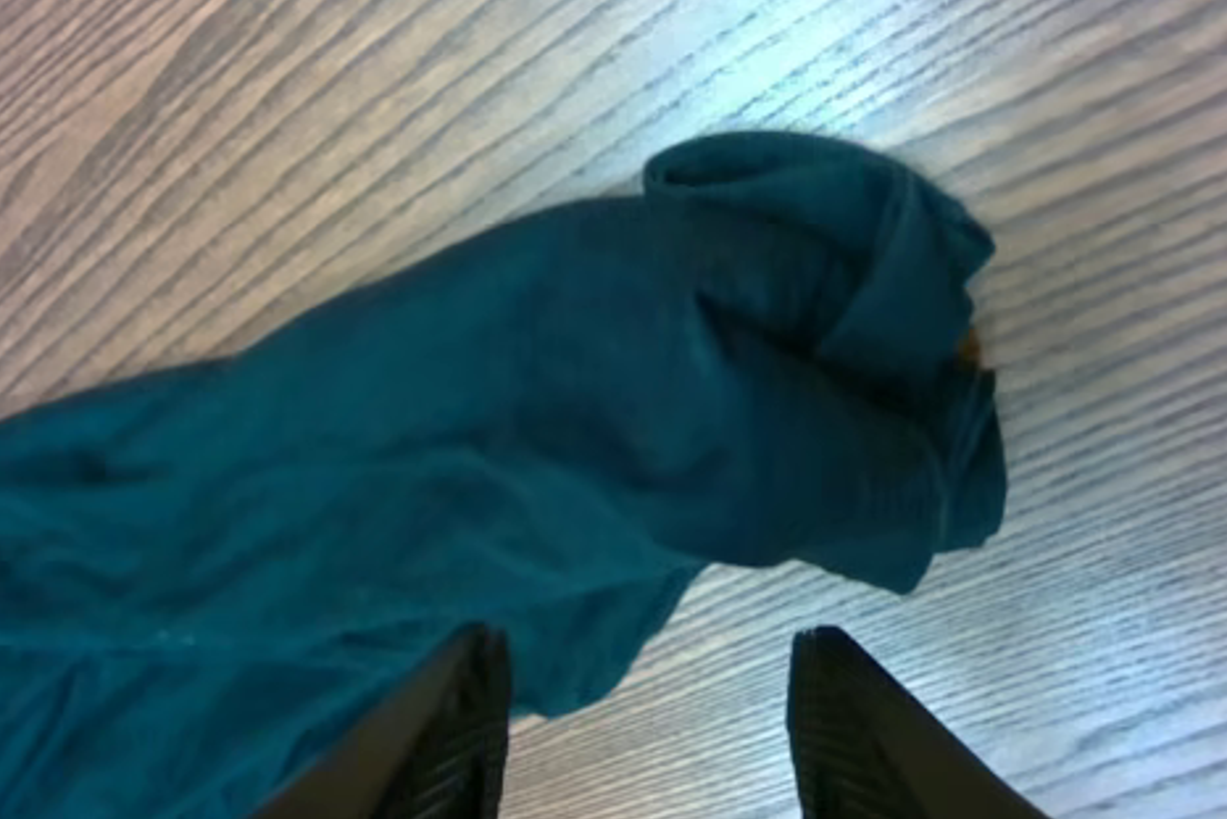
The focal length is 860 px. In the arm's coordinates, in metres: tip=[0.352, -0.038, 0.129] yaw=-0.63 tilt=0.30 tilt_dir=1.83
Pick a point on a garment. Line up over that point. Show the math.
Garment: pixel (656, 388)
Where the gripper would land: (760, 386)
Offset right in the picture: about -0.026 m
Offset up in the picture: about -0.004 m
Picture right, in the arm's axes = (cos(yaw), sin(yaw)) = (cos(-0.63), sin(-0.63)) = (0.808, -0.589)
Picture up, in the arm's axes = (-sin(yaw), cos(yaw)) = (0.589, 0.808)
Move = offset right * picture right + offset up * picture up = -0.026 * (0.808, -0.589) + (-0.004) * (0.589, 0.808) = (-0.023, 0.012) m
New position = tip + move = (0.352, -0.038) + (-0.023, 0.012) = (0.329, -0.026) m
Distance to move = sqrt((-0.023)^2 + 0.012^2) = 0.026 m
Lined up to begin with (within 0.02 m)? 0.026 >= 0.02, so no
